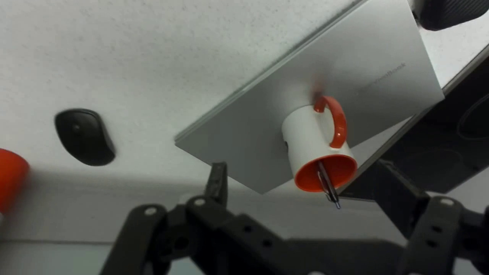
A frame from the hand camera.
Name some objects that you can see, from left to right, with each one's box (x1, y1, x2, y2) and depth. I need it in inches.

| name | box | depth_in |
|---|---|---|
| orange cup | [0, 149, 29, 215] | 17.3 |
| black computer mouse | [55, 109, 115, 166] | 16.2 |
| silver laptop | [175, 0, 443, 193] | 14.4 |
| white and orange mug | [282, 96, 357, 192] | 14.6 |
| silver pen | [317, 161, 341, 209] | 15.3 |
| black cooktop | [341, 58, 489, 199] | 21.8 |

